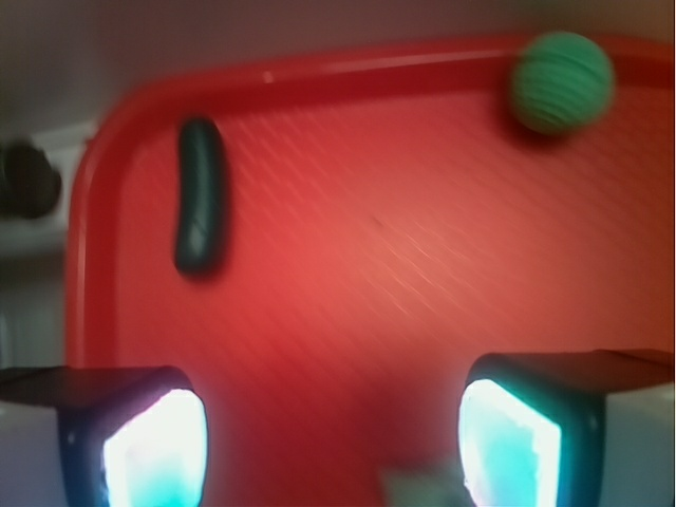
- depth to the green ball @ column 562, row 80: 12.9 centimeters
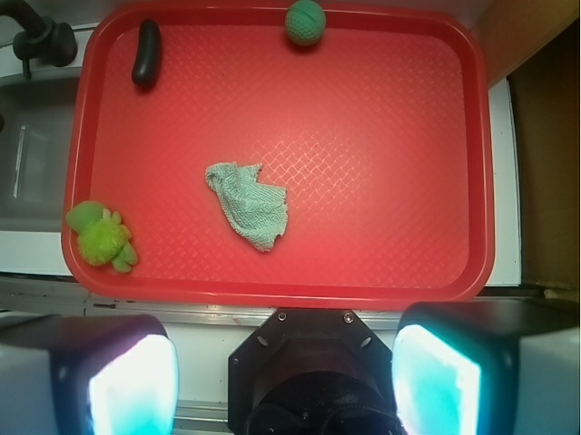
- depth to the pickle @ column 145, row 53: 29.6 centimeters
